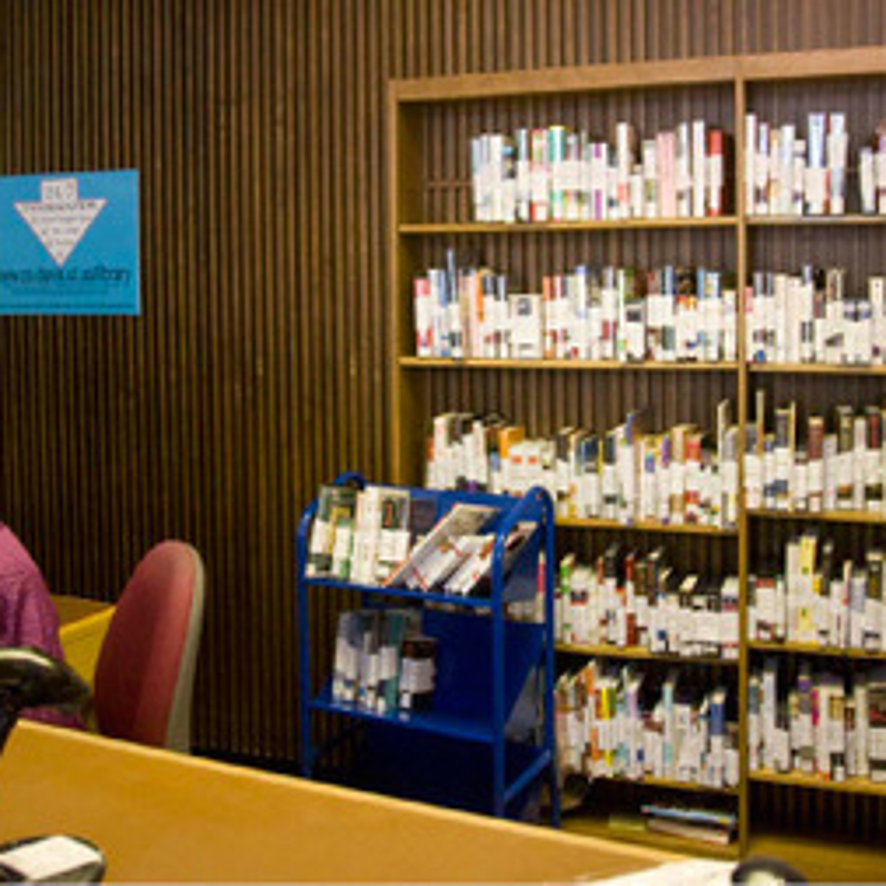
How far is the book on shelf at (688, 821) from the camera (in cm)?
418.4
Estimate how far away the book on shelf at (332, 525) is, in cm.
379.9
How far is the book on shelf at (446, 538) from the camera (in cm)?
360.5
